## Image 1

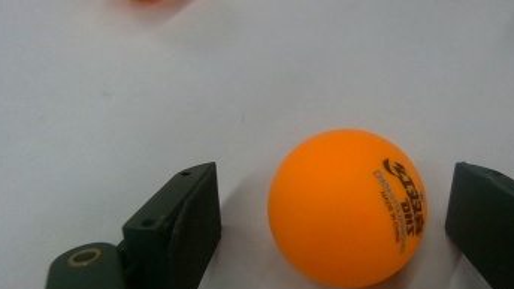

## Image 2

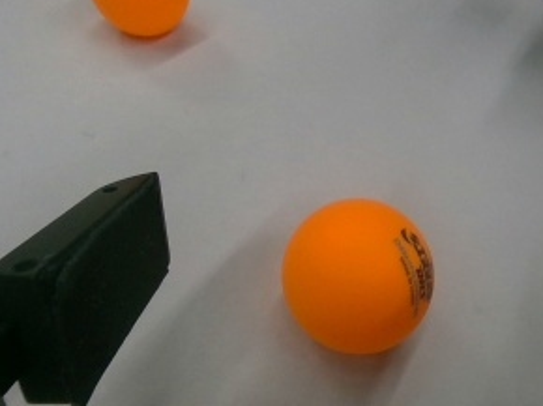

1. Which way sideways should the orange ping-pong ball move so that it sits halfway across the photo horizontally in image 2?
Left.
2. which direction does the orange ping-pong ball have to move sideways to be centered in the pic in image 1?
Left.
